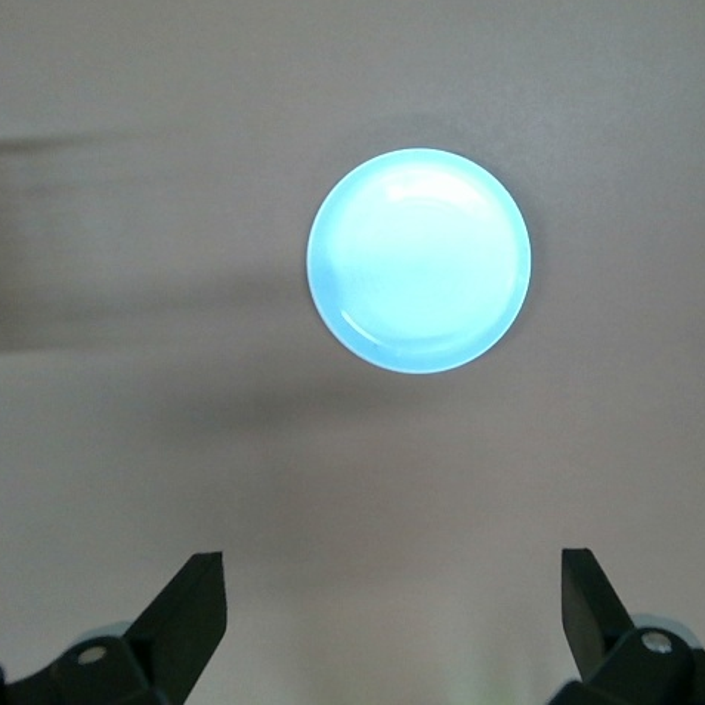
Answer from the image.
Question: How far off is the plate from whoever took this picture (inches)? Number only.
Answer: 19.2

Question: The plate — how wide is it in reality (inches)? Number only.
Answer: 7.4

